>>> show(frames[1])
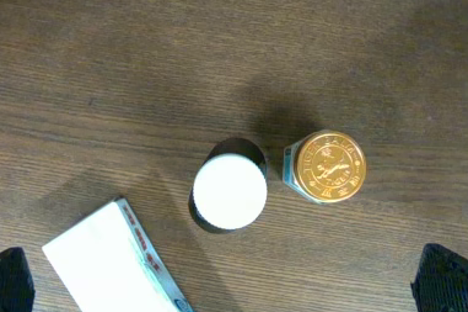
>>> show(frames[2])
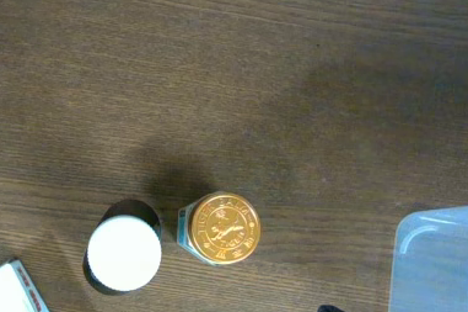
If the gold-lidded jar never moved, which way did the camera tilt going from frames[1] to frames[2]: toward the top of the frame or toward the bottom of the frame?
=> toward the top of the frame
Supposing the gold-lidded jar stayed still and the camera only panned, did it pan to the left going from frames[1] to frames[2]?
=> no
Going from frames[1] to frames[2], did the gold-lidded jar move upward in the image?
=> no
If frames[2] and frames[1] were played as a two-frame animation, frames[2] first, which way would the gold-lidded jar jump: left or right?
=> right
